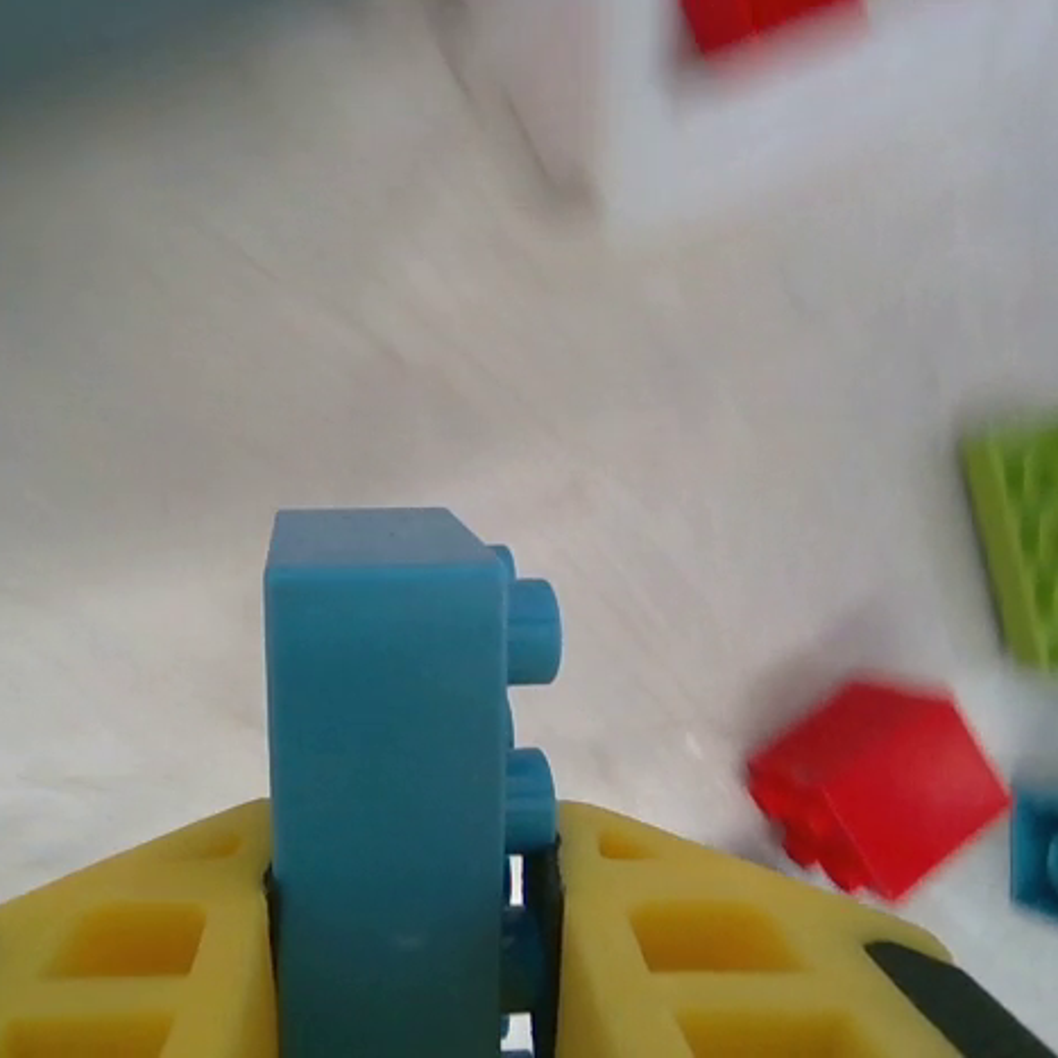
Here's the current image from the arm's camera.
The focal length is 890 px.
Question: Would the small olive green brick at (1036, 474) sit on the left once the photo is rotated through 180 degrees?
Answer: yes

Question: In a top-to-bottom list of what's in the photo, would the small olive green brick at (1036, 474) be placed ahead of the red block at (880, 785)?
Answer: yes

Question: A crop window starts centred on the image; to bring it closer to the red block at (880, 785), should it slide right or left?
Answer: right

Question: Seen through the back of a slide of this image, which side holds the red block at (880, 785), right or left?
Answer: left

